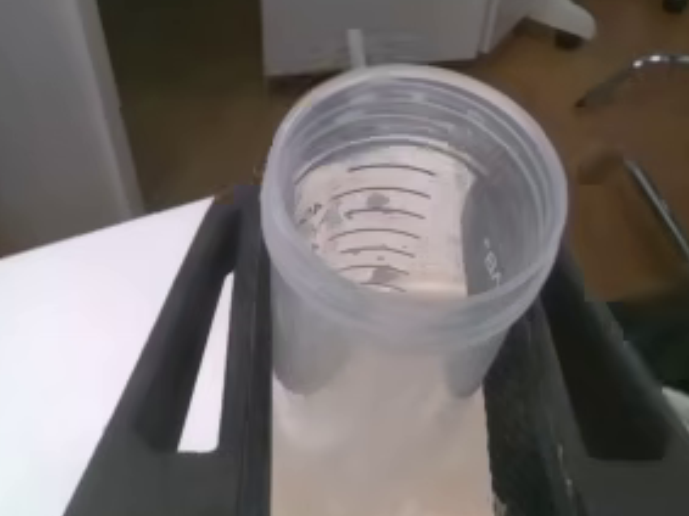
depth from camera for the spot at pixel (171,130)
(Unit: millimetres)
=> 1392
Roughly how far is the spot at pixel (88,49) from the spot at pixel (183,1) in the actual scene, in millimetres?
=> 877
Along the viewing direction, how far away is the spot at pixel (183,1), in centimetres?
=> 164.8
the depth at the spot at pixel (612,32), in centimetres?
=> 158.8
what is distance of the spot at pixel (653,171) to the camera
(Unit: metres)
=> 1.339
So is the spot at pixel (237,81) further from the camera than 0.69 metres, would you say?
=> Yep.
